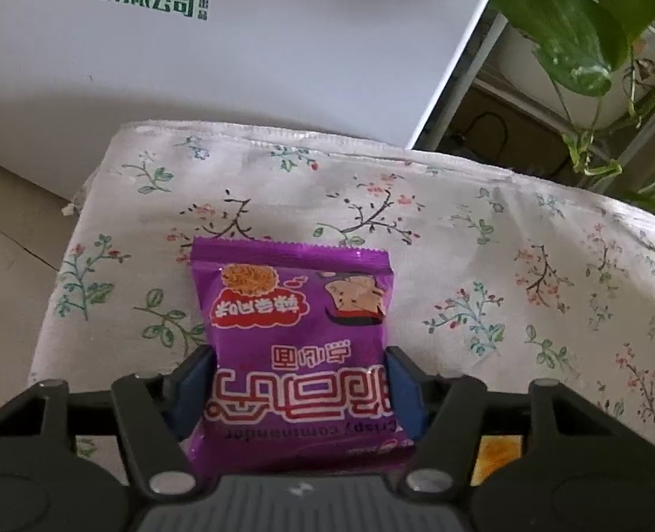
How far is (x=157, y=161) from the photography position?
8.80 inches

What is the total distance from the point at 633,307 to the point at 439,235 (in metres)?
0.171

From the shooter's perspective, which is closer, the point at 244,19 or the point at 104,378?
the point at 104,378

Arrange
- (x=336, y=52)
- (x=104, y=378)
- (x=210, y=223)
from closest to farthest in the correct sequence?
(x=104, y=378) < (x=210, y=223) < (x=336, y=52)

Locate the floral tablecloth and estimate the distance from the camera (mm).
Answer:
(482, 268), 243 mm

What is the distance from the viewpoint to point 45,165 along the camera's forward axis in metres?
0.426

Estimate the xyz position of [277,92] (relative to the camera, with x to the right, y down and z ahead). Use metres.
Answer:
(-0.032, -0.113, 0.269)

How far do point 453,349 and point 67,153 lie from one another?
419 millimetres

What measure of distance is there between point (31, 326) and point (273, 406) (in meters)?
0.429

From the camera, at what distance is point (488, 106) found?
65.8 cm

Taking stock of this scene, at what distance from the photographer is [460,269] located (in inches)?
9.36

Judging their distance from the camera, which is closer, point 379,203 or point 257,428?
point 257,428

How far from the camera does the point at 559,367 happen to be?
216 mm

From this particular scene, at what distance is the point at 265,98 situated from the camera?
0.900 ft

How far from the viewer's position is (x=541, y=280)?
252 mm

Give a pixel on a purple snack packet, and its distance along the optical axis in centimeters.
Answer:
(297, 356), 13.3 centimeters

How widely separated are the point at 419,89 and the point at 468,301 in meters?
0.126

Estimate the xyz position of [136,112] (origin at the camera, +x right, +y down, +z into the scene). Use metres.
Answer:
(-0.155, -0.125, 0.317)

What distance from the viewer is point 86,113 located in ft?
1.097

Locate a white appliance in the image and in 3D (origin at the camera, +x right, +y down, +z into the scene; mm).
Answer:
(218, 5), at (-64, -159, 226)
